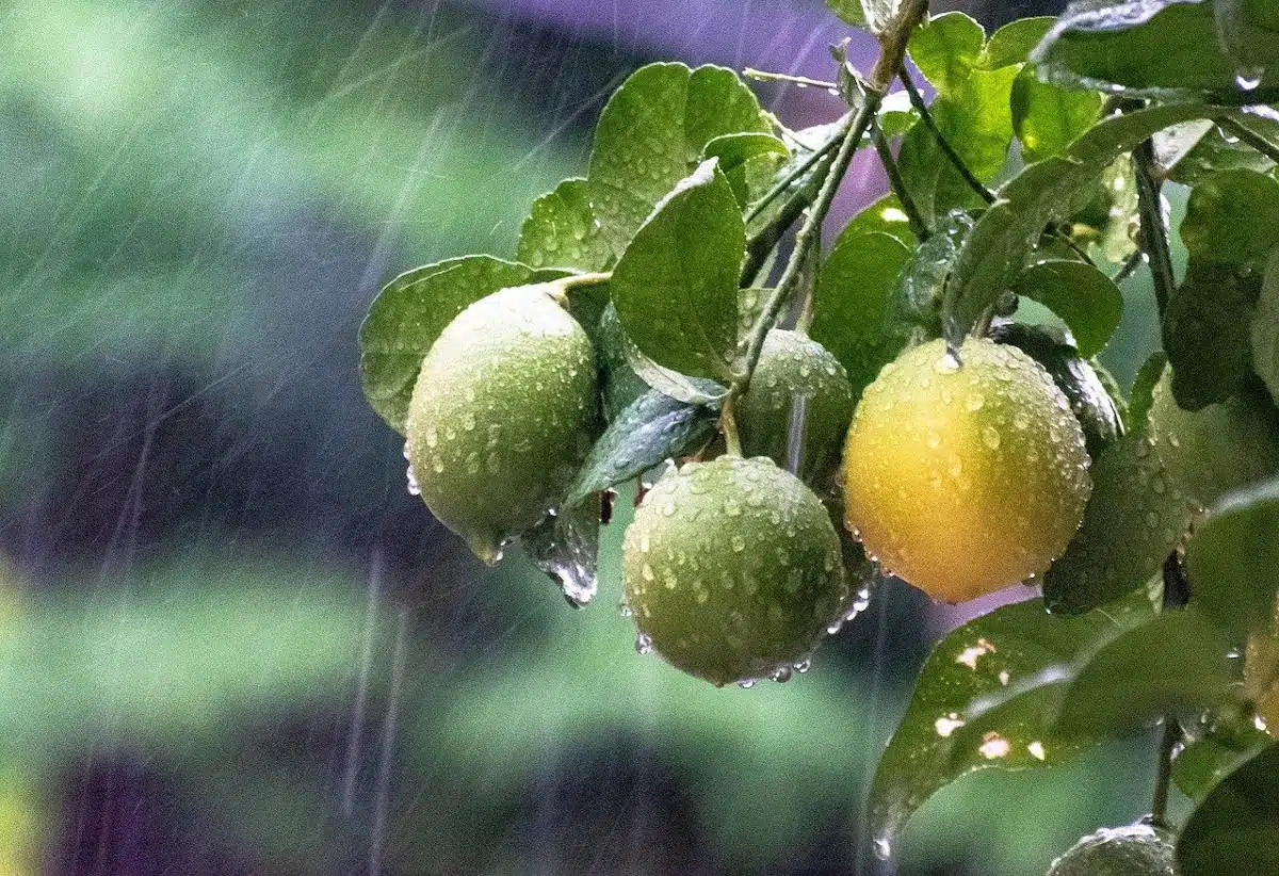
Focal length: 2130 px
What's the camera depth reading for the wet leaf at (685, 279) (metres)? Around 0.496 m.
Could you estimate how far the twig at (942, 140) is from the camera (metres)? Around 0.574 m.
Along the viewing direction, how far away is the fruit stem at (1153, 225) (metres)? Around 0.541 m.
